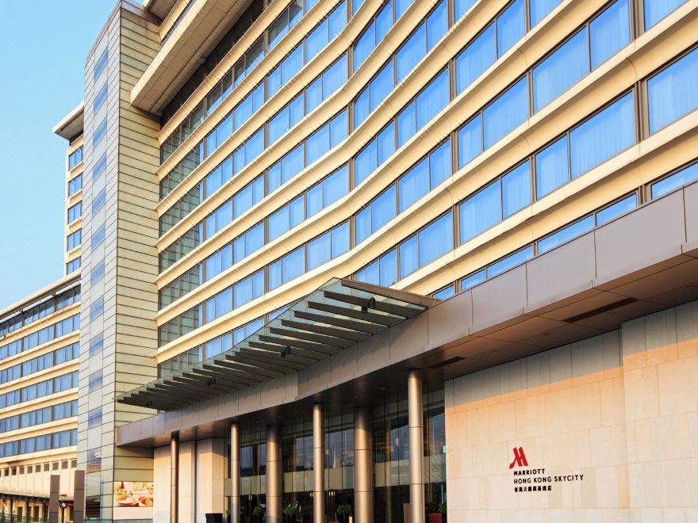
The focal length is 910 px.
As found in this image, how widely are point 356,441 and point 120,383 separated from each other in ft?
71.2

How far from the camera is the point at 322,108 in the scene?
3977 cm

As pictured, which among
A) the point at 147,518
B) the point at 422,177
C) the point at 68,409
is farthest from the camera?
the point at 68,409

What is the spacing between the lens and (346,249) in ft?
122

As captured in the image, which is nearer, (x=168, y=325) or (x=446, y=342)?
(x=446, y=342)

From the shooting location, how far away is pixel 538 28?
2570cm

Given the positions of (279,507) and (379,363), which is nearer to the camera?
(379,363)

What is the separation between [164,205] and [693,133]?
4202 cm

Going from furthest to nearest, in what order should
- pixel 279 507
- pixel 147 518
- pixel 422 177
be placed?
1. pixel 147 518
2. pixel 279 507
3. pixel 422 177

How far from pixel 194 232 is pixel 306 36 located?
52.5 ft

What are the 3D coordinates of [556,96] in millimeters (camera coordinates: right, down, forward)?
(5756, -4590, 25234)

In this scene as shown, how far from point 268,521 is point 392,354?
1860cm

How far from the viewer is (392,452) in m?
35.8

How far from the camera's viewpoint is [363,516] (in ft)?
115

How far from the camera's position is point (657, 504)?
2079cm

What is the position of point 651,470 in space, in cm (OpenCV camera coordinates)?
(701, 484, 2107)

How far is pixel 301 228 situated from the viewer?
40703 millimetres

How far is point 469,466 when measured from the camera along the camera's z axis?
28.8 metres

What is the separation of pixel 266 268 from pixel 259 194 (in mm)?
4026

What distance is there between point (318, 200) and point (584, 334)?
59.4ft

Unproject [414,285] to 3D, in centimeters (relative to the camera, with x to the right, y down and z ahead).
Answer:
(227, 84, 3144)

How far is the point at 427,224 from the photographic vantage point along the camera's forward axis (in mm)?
31194
